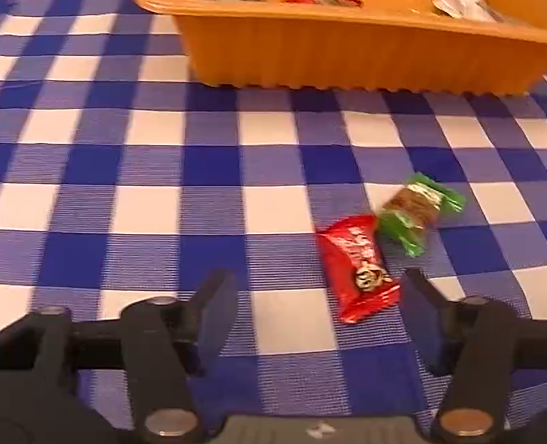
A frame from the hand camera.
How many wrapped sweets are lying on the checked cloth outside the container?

Two

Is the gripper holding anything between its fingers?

No, the gripper's fingers are open and not holding anything.

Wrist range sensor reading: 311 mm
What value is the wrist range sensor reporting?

The wrist range sensor is reporting 311 mm.

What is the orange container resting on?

A blue and white checked cloth

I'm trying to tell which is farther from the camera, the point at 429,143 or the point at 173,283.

Of the point at 429,143 and the point at 173,283, the camera is farther from the point at 429,143.

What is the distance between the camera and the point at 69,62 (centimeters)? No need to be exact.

The distance between the lens and the point at 69,62 is 28 cm.

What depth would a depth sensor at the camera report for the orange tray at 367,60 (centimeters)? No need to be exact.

Measured from the camera, the orange tray at 367,60 is 26 cm away.

